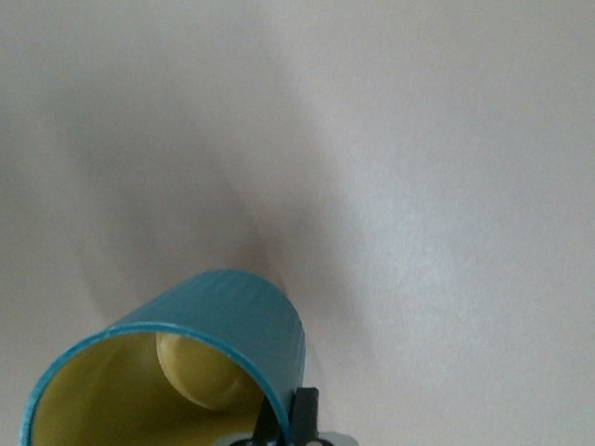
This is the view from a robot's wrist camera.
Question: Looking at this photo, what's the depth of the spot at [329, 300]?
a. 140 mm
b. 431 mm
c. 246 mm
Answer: c

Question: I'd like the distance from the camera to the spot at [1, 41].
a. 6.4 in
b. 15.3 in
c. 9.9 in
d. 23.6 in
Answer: c

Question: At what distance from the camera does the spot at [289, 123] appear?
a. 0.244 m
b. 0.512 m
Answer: a

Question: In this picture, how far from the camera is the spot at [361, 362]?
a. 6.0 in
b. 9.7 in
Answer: b

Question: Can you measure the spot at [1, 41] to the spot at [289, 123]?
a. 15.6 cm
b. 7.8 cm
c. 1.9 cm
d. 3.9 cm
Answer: a

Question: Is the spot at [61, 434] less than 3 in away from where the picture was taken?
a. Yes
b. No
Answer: b

